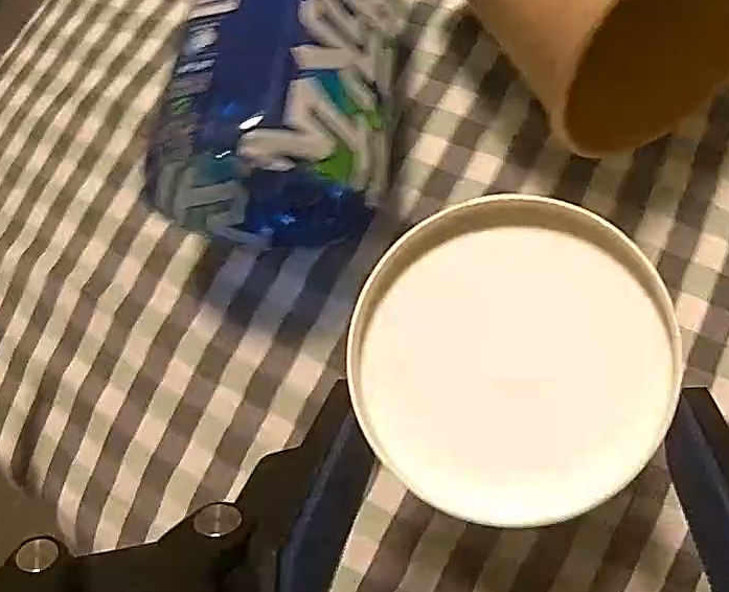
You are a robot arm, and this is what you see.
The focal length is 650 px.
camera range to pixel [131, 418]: 20.1 centimeters
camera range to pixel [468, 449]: 9.6 centimeters
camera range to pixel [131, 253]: 21.7 centimeters
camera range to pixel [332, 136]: 14.9 centimeters
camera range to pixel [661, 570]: 15.1 centimeters
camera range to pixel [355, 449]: 10.4 centimeters
